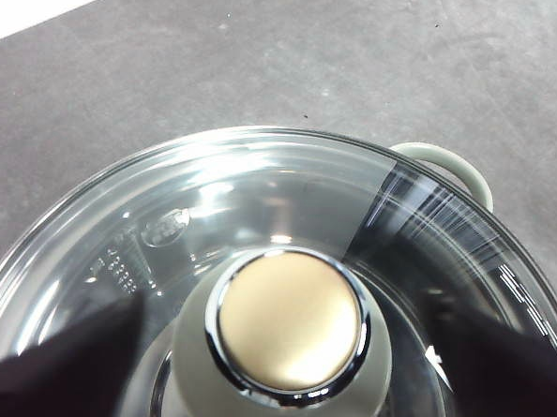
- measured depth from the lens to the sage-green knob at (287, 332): 4.6 inches
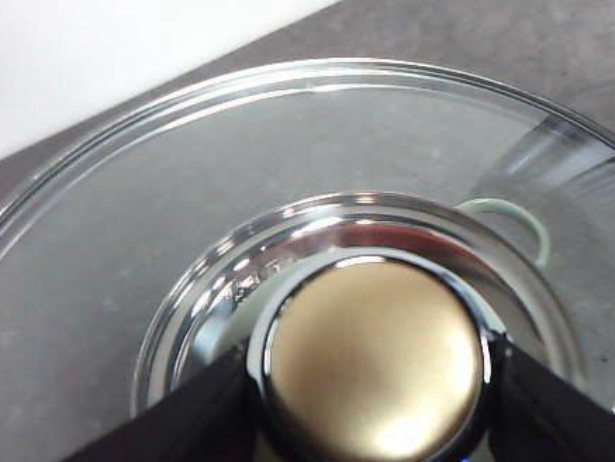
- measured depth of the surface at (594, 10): 29.4 inches
